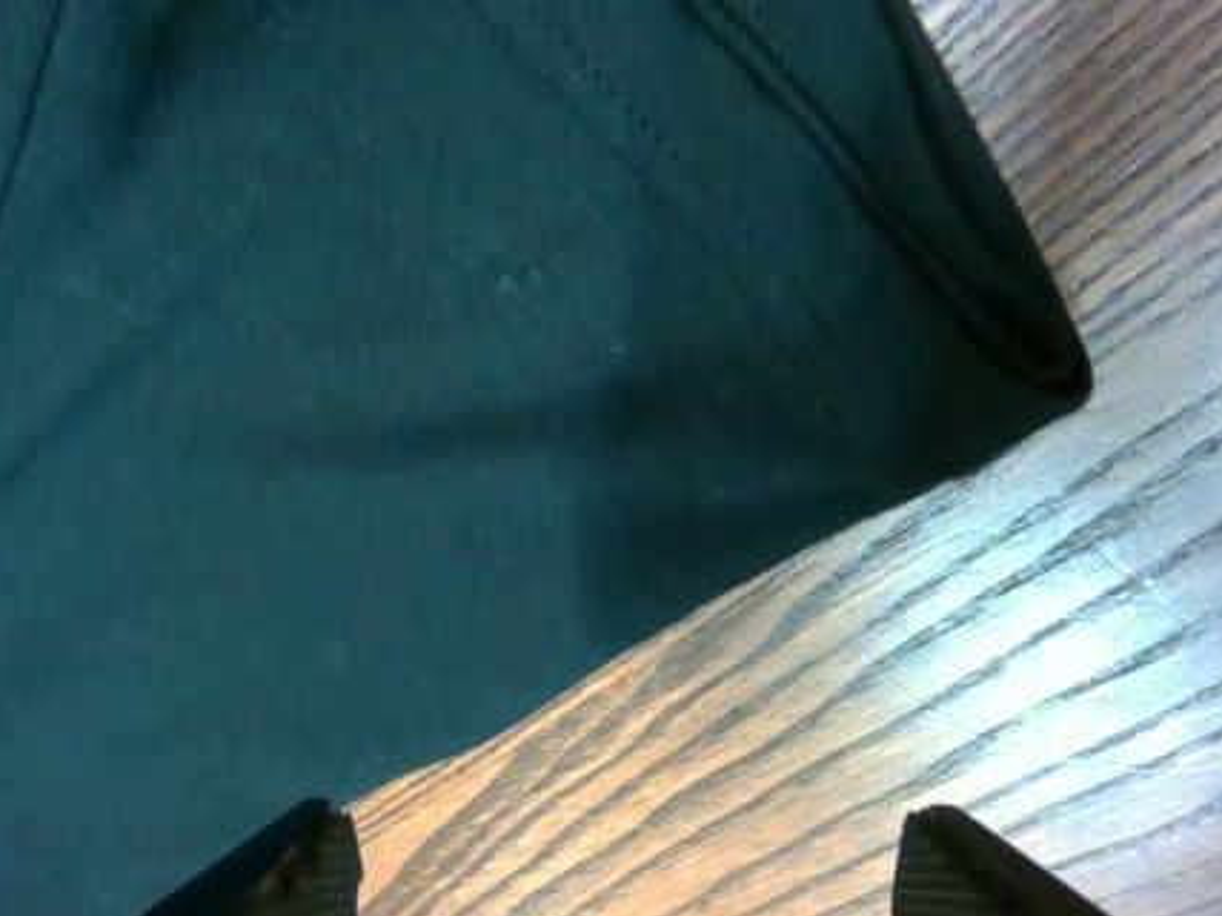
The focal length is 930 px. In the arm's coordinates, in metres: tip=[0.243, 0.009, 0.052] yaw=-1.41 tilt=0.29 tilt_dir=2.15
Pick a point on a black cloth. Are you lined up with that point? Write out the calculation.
Black cloth: at (324, 339)
Where the gripper would land: (726, 549)
Gap right in the picture ≈ -0.063 m
Gap up in the picture ≈ 0.028 m
Picture right, in the arm's axes = (cos(yaw), sin(yaw)) = (cos(-1.41), sin(-1.41)) = (0.160, -0.987)
Picture up, in the arm's axes = (-sin(yaw), cos(yaw)) = (0.987, 0.160)
Move = gap right × picture right + gap up × picture up = -0.063 × (0.160, -0.987) + 0.028 × (0.987, 0.160) = (0.018, 0.067) m
Target = tip + move = (0.243, 0.009) + (0.018, 0.067) = (0.261, 0.076) m
Length of the move = √(0.018² + 0.067²) = 0.069 m
Lined up (within 0.02 m)? 0.069 ≥ 0.02, so no
